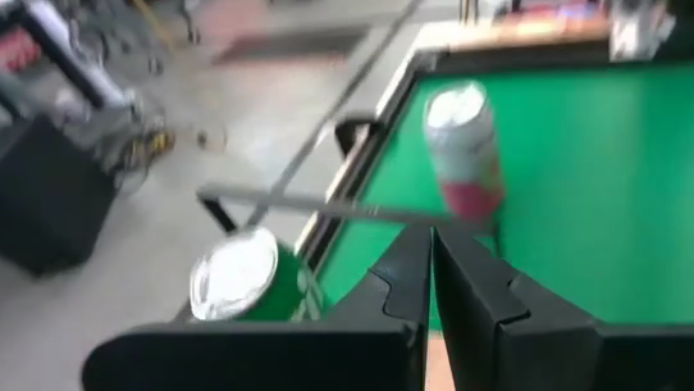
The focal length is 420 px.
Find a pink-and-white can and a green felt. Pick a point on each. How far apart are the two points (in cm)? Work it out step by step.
Pink-and-white can: pixel (459, 119), depth ≈ 35.3 cm
Green felt: pixel (649, 151), depth ≈ 42.1 cm
Gap across the image ≈ 20.8 cm
Depth gap = 42.1 − 35.3 = 6.8 cm
Distance = √(gap across the image² + depth gap²) = √(20.8² + 6.8²) = 21.9 cm
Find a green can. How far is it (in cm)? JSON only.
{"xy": [254, 283], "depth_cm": 22.1}
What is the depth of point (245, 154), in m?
2.229
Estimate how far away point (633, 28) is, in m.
0.551
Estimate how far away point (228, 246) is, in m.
0.240
